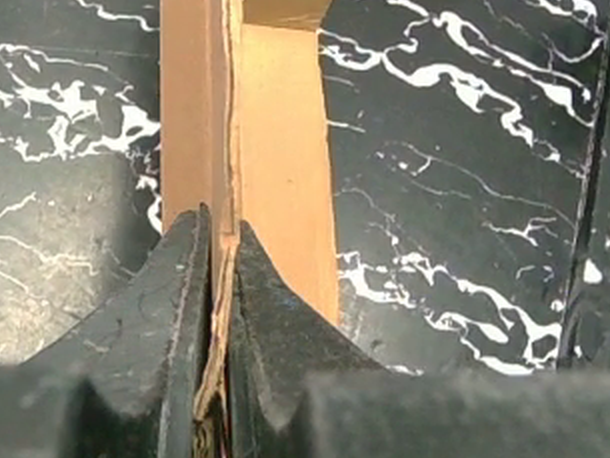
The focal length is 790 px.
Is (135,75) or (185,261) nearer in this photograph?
(185,261)

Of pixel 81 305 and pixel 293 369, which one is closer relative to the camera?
pixel 293 369

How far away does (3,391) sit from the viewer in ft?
0.108

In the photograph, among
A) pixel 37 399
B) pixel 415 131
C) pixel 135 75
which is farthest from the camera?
pixel 415 131

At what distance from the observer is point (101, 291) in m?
0.351

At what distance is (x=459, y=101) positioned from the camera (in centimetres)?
45.8

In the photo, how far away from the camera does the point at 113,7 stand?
40.8 centimetres

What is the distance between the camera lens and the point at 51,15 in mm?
395

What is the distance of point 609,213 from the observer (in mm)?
461

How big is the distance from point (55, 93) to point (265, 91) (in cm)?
10.6

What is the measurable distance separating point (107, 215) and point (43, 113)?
0.204ft

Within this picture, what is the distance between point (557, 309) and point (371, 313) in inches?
4.06

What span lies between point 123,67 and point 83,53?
22 mm

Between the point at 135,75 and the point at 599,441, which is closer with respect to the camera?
the point at 599,441

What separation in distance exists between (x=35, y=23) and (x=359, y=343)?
230mm

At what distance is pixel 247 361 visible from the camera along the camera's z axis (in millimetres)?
85

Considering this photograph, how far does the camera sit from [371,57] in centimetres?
45.0

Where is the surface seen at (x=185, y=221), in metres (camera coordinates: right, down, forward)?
(-0.021, -0.002, 0.139)

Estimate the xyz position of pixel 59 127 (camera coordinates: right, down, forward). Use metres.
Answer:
(-0.121, -0.050, 0.374)

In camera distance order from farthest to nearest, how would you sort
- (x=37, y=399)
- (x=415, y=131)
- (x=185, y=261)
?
(x=415, y=131) > (x=185, y=261) > (x=37, y=399)

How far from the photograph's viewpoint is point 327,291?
379 millimetres

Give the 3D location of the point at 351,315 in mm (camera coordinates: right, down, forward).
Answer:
(21, 40, 386)

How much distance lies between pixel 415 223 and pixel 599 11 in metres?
0.224
